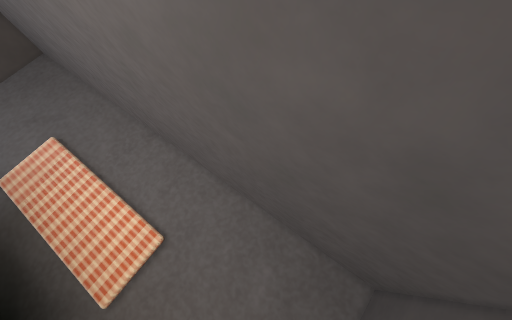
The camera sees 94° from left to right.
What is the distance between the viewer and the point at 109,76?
64.66 inches

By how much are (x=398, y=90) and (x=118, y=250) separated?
83.87 inches

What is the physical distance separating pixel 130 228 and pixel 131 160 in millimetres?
674

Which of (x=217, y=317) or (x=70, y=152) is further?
(x=70, y=152)

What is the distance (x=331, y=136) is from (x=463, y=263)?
51.6 cm

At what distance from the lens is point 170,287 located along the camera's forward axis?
69.38 inches

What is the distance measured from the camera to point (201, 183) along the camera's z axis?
210.5cm

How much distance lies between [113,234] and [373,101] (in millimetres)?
2135

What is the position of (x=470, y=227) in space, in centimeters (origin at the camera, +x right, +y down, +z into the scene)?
(46.3, 14.6, 51.3)

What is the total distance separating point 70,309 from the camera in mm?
1755

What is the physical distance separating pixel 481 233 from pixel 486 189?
6.49 inches

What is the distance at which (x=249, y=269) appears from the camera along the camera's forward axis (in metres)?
1.77

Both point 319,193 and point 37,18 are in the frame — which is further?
point 37,18

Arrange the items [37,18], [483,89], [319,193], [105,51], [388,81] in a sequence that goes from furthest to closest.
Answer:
[37,18], [105,51], [319,193], [388,81], [483,89]

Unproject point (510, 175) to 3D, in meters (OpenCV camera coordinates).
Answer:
(0.388, 0.024, 0.362)

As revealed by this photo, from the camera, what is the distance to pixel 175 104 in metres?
1.18

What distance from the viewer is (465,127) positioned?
34.7 centimetres

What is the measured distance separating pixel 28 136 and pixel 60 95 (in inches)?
22.19

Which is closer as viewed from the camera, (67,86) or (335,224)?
(335,224)

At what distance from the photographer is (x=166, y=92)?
1.11m

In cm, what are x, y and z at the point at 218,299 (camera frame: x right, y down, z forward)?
(-26.9, 99.9, 170.2)

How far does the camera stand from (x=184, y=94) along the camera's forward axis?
0.98 metres

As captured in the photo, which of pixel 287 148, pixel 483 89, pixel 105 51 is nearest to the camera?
pixel 483 89
